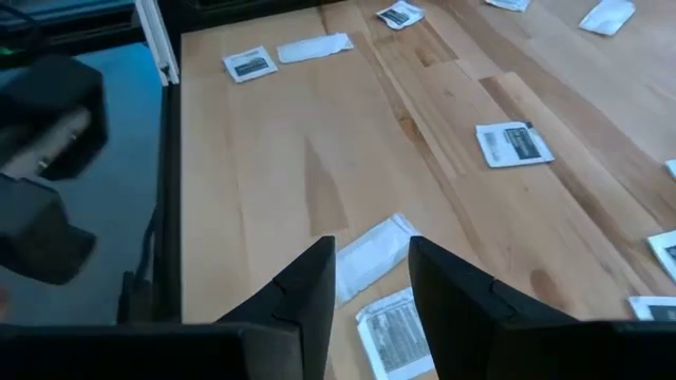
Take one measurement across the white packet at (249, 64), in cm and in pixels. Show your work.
Actual size ≈ 5.1 cm
Edge pixels: (228, 71), (271, 58)
Size in pixels = √((271 - 228)² + (71 - 58)²) = 45 px
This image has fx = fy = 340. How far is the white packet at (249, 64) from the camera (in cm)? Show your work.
Depth = focal length × actual size / size in pixels = 340 × 5.1 / 45 = 38.5 cm
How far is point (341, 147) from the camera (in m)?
0.320
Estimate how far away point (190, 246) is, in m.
0.268
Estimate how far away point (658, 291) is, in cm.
22.7
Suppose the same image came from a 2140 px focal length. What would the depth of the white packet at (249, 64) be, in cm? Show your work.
Depth = focal length × actual size / size in pixels = 2140 × 5.1 / 45 = 242.5 cm
